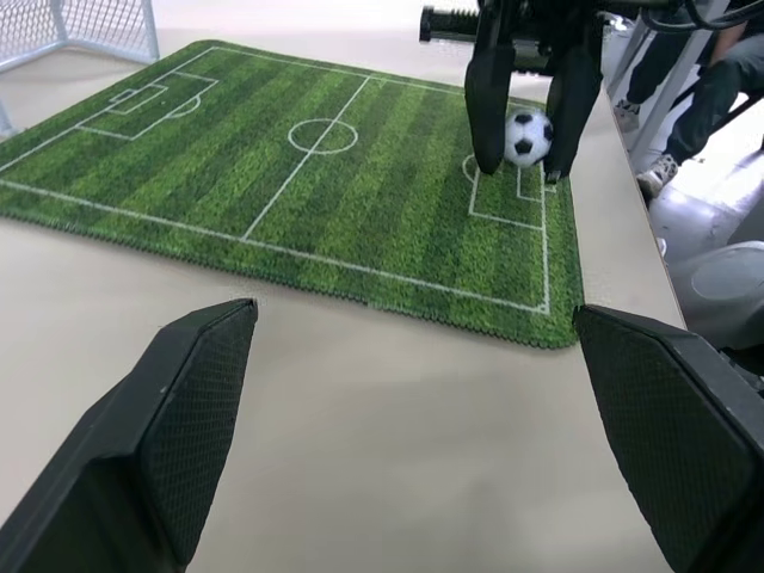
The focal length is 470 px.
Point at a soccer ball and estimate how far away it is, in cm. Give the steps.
Location: (529, 128)
Edge pixels: (528, 110), (528, 166)
Apparent size = 166 - 110 = 56 px
True size ≈ 2.4 cm
Depth = focal length · true size / apparent size = 470 · 2.4 / 56 = 20.1 cm
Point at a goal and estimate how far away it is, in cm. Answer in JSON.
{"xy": [78, 20], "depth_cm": 29.4}
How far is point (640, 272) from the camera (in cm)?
17.7
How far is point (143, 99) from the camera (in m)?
0.238
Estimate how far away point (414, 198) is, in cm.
19.2
